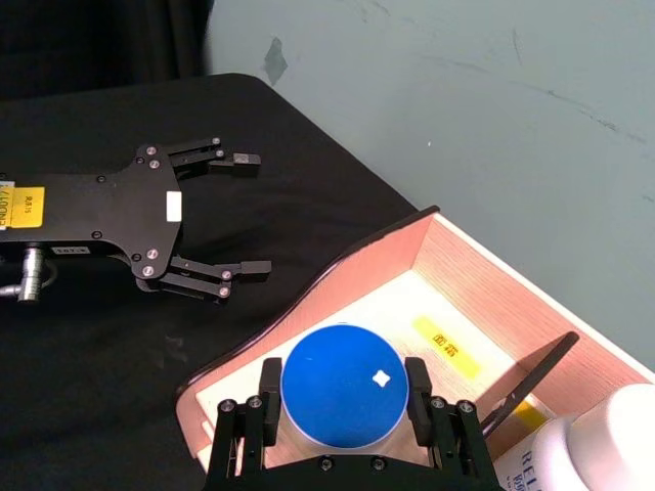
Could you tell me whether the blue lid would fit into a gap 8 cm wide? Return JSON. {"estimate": true}
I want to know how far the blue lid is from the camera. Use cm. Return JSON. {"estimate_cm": 15.0}
